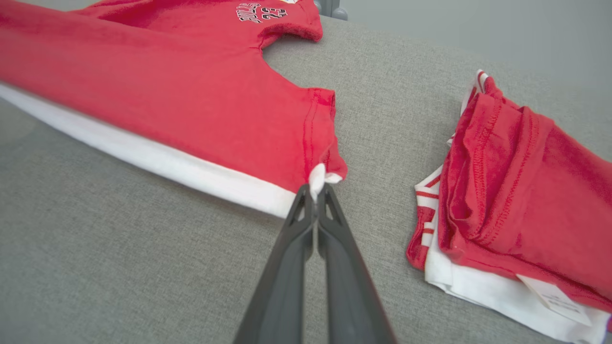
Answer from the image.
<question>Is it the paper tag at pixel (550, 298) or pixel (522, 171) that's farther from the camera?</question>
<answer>pixel (522, 171)</answer>
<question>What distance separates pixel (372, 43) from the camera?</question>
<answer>about 29.3 cm</answer>
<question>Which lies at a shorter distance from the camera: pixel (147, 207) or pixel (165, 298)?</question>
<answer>pixel (165, 298)</answer>
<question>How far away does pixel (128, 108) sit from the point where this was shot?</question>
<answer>about 19.6 cm</answer>
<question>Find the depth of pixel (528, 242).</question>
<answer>about 14.5 cm</answer>
